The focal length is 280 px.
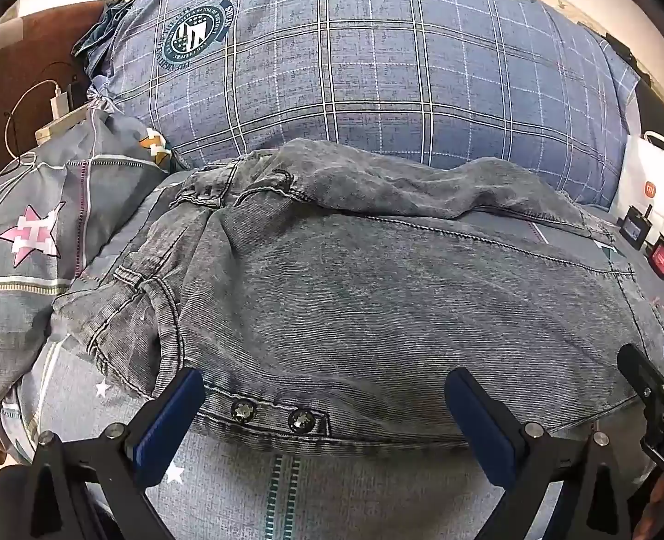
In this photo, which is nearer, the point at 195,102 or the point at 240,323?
the point at 240,323

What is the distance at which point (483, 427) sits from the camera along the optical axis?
72 millimetres

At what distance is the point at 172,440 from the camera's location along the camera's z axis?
70 mm

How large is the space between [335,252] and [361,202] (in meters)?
0.062

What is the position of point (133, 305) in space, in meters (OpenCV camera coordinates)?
(-0.130, 0.021, 0.151)

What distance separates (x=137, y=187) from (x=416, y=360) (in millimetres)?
421

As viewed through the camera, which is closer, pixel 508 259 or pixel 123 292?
pixel 123 292

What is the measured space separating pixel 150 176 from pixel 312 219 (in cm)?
31.5

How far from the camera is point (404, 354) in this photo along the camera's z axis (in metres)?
0.156

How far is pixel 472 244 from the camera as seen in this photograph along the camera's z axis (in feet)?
0.772

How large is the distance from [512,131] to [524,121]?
0.116 feet

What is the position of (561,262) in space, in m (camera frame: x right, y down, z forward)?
(0.244, -0.013, 0.228)

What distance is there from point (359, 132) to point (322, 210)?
240mm

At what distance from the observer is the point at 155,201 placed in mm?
347

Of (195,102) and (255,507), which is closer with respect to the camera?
(255,507)

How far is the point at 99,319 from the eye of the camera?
14.4 centimetres

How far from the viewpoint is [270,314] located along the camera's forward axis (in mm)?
169

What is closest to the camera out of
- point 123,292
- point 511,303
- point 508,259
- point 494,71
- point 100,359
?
point 100,359

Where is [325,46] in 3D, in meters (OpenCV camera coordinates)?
(-0.007, -0.351, 0.343)

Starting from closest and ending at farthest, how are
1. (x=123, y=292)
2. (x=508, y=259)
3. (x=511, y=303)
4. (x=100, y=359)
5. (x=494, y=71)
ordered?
(x=100, y=359) → (x=123, y=292) → (x=511, y=303) → (x=508, y=259) → (x=494, y=71)

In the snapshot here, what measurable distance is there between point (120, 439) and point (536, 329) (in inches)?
9.82

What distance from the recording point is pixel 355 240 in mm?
224

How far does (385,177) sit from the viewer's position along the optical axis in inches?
10.88
